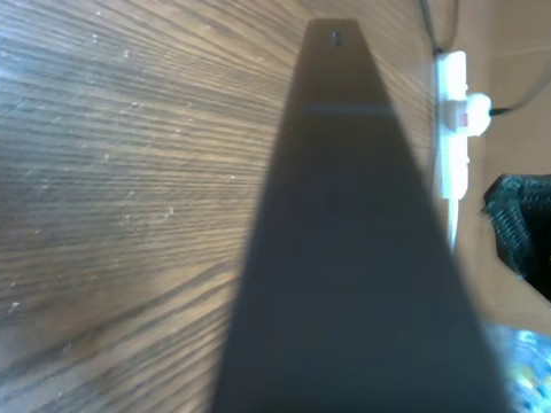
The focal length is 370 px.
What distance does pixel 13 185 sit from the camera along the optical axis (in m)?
0.131

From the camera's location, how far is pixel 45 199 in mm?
139

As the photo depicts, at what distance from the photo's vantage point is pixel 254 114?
218 millimetres

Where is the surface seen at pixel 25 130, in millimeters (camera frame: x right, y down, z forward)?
(-85, -26, 133)

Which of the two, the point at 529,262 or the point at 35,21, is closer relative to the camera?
the point at 35,21

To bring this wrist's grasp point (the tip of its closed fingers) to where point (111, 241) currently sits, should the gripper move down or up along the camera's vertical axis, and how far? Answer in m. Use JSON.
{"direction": "up", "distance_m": 0.019}

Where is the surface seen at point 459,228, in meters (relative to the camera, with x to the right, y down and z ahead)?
(0.332, 0.040, 0.646)

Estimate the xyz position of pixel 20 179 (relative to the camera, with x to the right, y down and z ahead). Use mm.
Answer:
(-87, -9, 133)

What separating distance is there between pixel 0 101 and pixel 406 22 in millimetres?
382

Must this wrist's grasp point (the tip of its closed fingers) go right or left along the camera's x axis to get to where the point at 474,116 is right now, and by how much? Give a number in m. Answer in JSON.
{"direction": "right", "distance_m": 0.252}

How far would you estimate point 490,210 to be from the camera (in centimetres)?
17.0

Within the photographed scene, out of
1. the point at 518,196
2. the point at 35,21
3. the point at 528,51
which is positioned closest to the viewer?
the point at 35,21

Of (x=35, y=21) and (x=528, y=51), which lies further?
(x=528, y=51)

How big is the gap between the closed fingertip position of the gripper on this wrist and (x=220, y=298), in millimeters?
121

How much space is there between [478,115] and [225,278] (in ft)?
1.371

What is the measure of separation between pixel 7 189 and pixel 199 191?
0.080m

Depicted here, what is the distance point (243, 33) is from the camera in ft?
0.678

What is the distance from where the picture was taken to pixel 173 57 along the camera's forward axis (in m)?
0.174

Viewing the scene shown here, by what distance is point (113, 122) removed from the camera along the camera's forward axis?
0.509 ft

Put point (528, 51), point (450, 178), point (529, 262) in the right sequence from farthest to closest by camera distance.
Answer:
point (528, 51)
point (450, 178)
point (529, 262)

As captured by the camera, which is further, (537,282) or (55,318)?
(537,282)

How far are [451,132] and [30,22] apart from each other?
1.593 ft

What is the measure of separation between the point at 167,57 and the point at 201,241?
0.292ft

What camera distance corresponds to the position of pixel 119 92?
156 mm

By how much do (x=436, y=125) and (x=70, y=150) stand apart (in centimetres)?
46.3

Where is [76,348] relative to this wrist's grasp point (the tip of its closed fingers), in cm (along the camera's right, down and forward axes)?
(-8.4, 2.2, 5.6)

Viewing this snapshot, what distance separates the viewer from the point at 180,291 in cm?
18.8
